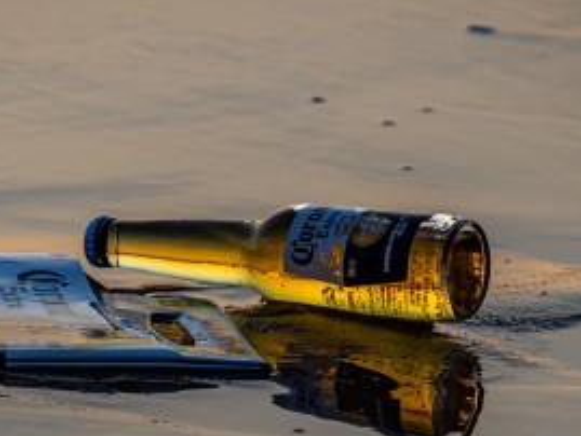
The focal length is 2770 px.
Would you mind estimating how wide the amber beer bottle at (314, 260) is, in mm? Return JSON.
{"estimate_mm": 52}
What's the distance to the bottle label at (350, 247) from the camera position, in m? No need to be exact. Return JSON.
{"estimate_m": 1.49}
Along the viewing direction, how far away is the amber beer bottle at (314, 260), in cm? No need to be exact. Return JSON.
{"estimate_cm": 150}
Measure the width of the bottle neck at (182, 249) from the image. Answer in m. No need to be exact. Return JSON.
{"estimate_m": 0.03}
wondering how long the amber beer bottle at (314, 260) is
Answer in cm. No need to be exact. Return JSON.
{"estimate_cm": 22}
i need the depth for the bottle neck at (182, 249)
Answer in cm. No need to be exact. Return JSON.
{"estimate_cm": 155}
